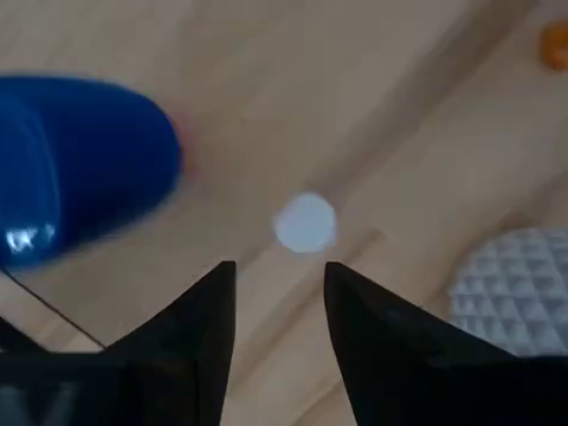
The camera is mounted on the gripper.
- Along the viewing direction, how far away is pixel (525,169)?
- About 32.5 cm.
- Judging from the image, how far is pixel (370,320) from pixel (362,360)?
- About 1.1 cm apart.
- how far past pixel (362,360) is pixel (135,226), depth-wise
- Close to 22.7 cm.
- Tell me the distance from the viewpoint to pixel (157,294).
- Pixel (157,294) sits about 32.2 cm away.
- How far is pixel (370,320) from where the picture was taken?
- The camera is 7.7 cm from pixel (370,320).
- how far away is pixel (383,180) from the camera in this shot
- Maybe 31.8 cm.
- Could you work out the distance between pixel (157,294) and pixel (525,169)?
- Around 32.1 cm.
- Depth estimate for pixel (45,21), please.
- Estimated at 27.1 cm.
